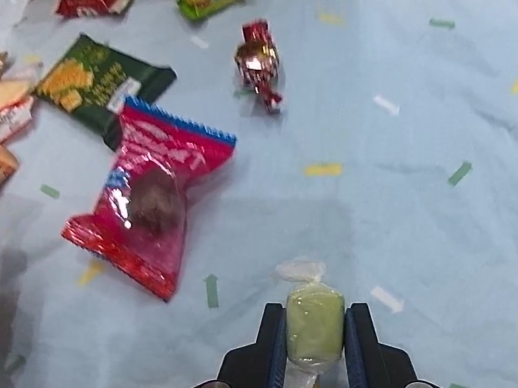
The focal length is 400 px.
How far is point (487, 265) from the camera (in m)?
0.162
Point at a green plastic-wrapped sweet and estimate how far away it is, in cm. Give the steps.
Location: (315, 306)
Edges: (315, 282), (315, 364)
Apparent size = 364 − 282 = 82 px
True size ≈ 2.5 cm
Distance from the camera = focal length × true size / apparent size = 400 × 2.5 / 82 = 12.2 cm
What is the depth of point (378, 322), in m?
0.155
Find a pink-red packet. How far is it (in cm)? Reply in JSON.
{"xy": [133, 227], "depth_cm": 15.0}
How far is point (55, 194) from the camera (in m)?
0.179
